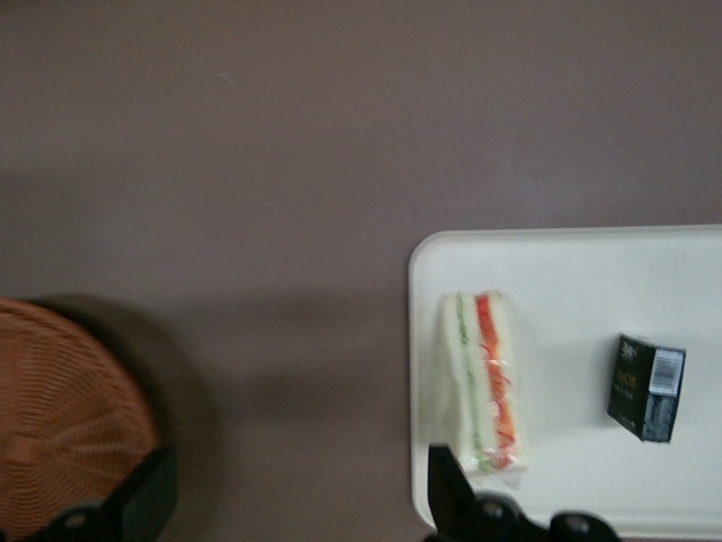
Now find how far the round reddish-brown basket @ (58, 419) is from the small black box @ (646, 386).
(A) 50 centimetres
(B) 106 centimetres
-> (A)
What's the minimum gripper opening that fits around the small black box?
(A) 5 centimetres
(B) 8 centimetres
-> (A)
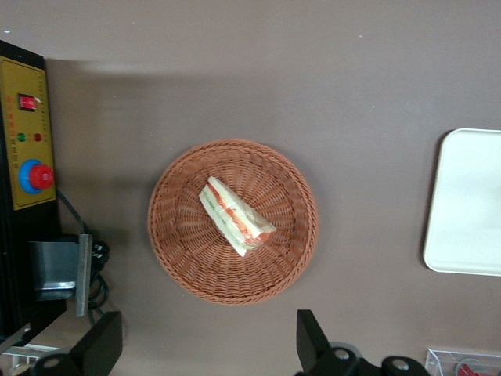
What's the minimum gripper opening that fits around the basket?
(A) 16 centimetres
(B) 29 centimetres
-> (B)
